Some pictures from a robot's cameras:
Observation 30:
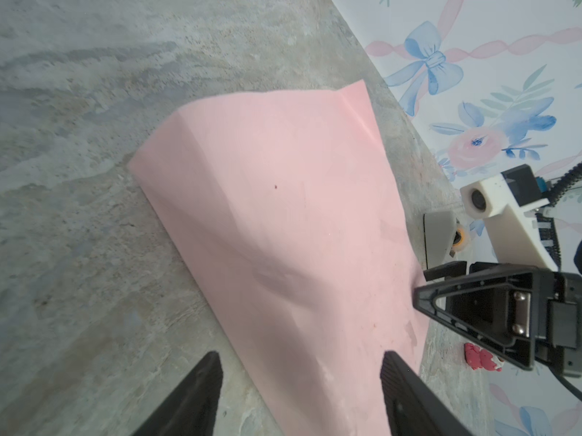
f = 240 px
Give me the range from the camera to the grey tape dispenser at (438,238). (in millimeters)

423 millimetres

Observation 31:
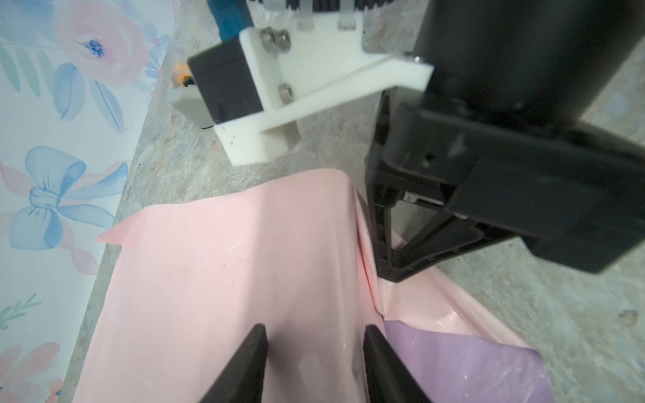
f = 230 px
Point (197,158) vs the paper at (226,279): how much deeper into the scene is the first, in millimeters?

185 millimetres

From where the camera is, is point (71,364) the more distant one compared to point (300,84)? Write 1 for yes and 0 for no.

1

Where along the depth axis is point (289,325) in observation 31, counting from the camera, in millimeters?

93 millimetres

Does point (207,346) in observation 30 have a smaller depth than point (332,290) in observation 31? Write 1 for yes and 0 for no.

0

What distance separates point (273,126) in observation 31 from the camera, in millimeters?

91 millimetres

